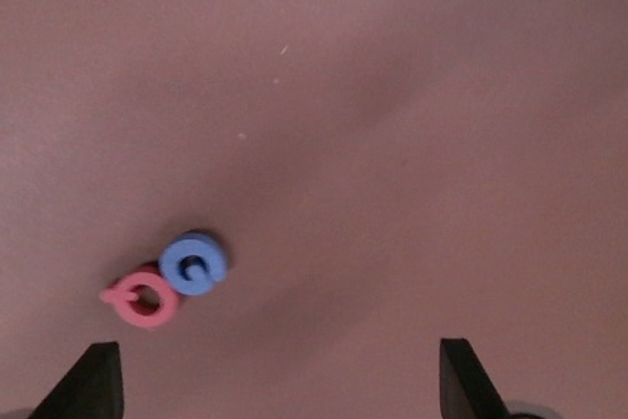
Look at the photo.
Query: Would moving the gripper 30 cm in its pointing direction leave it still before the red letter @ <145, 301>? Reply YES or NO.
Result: NO
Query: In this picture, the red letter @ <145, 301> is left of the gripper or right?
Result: Left
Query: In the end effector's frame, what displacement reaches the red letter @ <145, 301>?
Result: 7.9 cm to the left, 3.6 cm down, 12.7 cm forward
